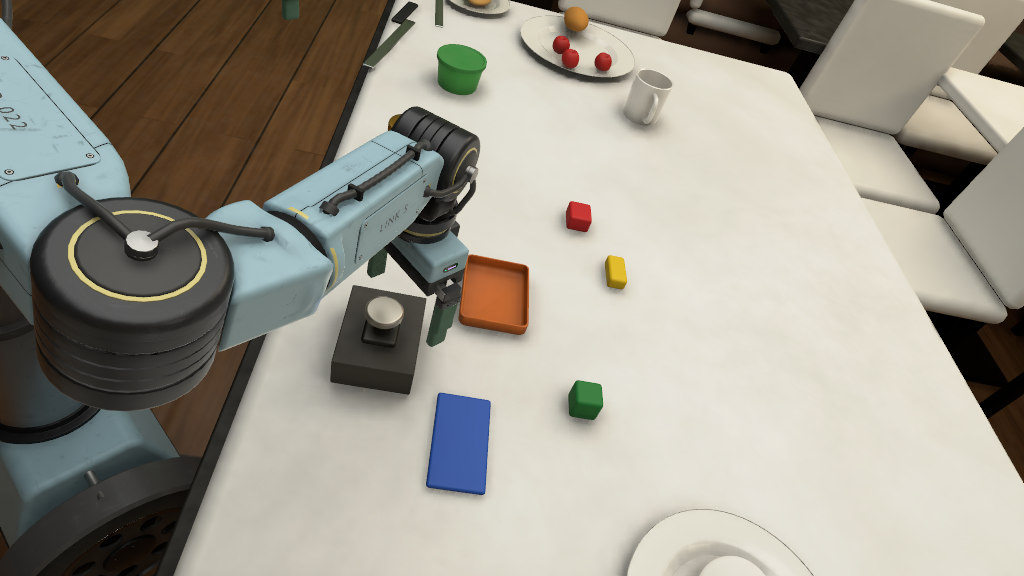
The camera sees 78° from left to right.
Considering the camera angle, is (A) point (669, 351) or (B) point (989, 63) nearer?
(A) point (669, 351)

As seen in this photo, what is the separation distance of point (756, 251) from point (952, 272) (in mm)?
986

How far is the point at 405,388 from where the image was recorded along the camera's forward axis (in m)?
0.795

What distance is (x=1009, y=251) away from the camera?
174.6cm

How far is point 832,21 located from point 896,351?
1.707 metres

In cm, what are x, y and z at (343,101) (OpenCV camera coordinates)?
(-67.3, -74.5, 253.3)

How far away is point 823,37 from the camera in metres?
2.174

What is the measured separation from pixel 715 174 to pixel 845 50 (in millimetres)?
1148

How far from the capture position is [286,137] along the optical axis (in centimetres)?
229.4

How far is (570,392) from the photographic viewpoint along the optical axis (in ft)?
2.803

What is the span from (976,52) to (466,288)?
272.4 centimetres

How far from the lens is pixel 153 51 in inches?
96.69

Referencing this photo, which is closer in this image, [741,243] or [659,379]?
[659,379]

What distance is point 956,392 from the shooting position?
1067 millimetres

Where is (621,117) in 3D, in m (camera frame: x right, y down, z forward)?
(0.247, -0.385, 1.433)

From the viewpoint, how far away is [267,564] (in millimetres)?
636

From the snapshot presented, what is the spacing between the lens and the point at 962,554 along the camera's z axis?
846 millimetres

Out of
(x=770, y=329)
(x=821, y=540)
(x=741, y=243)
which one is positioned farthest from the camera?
(x=741, y=243)

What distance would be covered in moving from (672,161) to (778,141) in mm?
364

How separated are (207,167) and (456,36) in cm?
106.7

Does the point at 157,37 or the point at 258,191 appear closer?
the point at 258,191

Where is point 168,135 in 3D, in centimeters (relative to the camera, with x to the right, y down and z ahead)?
(-116.5, -51.7, 215.1)

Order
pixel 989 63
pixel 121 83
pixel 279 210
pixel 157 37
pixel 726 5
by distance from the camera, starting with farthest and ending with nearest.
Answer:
pixel 989 63
pixel 726 5
pixel 157 37
pixel 121 83
pixel 279 210
